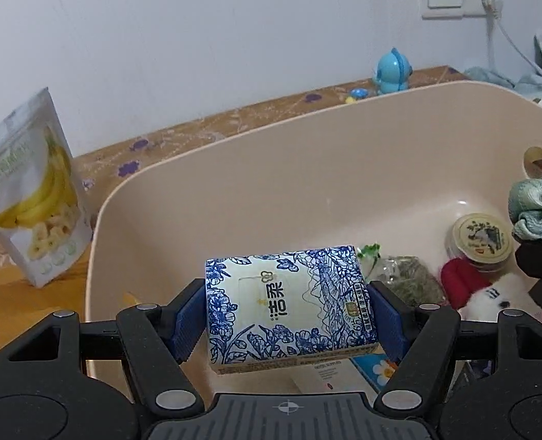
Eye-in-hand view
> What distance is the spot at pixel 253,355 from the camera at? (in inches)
4.9 inches
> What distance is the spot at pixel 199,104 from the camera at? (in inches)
20.1 inches
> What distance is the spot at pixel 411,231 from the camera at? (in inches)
11.8 inches
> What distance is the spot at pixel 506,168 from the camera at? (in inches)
10.4 inches
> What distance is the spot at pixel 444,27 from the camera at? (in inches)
20.4 inches
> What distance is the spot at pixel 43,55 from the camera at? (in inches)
15.8 inches
